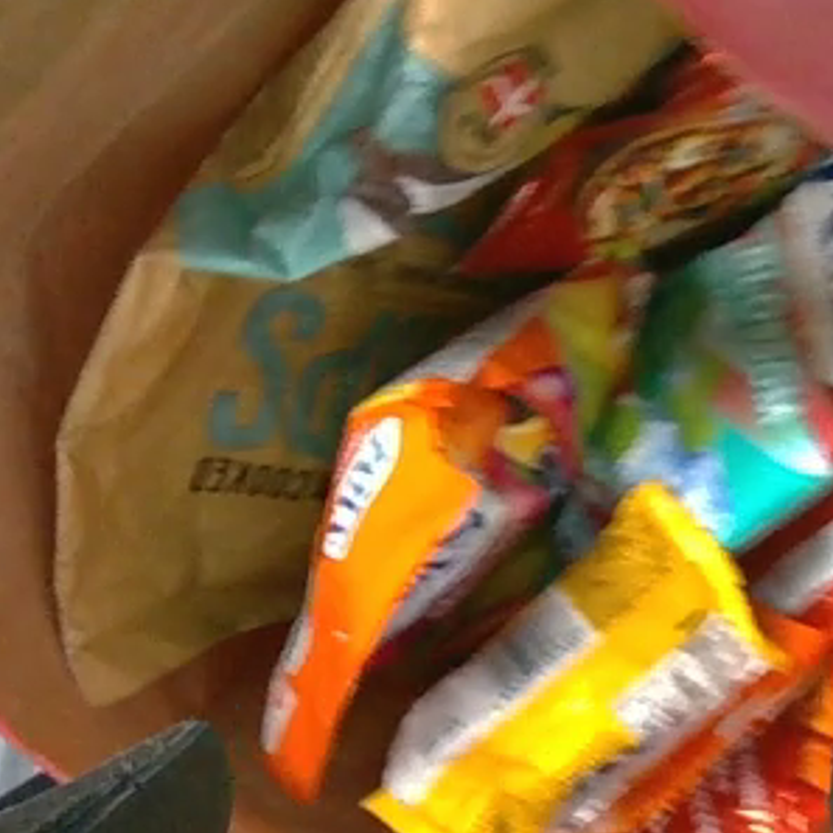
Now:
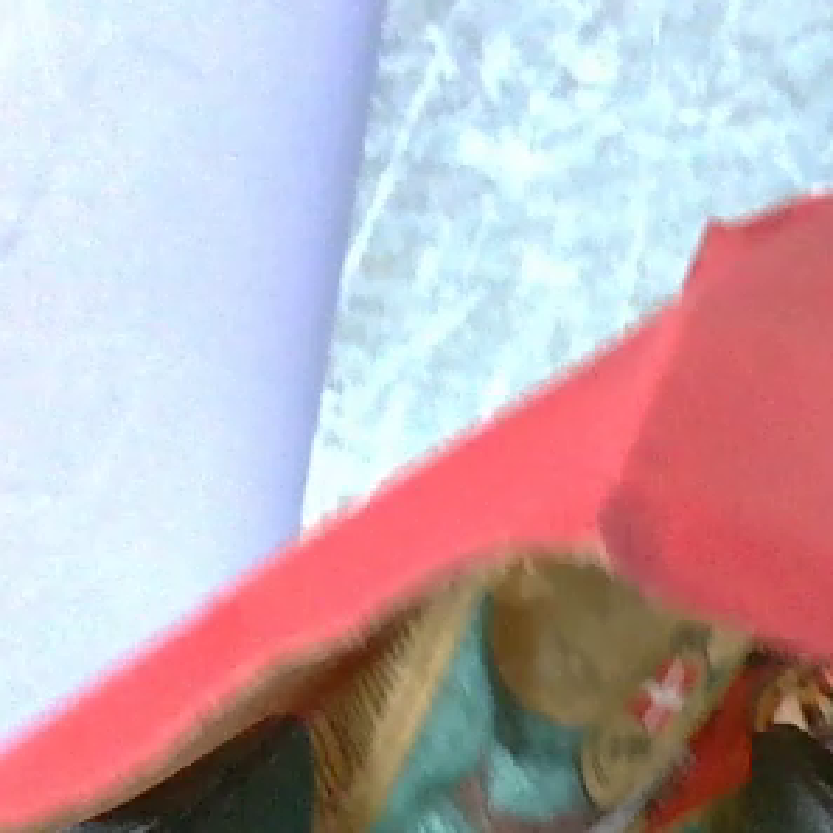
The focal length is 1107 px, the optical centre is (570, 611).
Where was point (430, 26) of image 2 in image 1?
out of view
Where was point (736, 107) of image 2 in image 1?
out of view
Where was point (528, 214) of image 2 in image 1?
out of view
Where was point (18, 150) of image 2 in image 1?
out of view
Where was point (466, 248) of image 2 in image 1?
out of view
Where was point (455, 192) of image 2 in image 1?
out of view
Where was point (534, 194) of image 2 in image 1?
out of view
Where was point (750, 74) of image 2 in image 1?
out of view
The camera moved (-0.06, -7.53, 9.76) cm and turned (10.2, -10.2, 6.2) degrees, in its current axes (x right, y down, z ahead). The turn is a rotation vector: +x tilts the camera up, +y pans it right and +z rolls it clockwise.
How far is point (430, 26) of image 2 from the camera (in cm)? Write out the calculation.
In image 1: out of view, so can't triangulate
Estimated depth ≈ 49.2 cm
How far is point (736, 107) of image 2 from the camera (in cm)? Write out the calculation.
In image 1: out of view, so can't triangulate
Estimated depth ≈ 38.3 cm
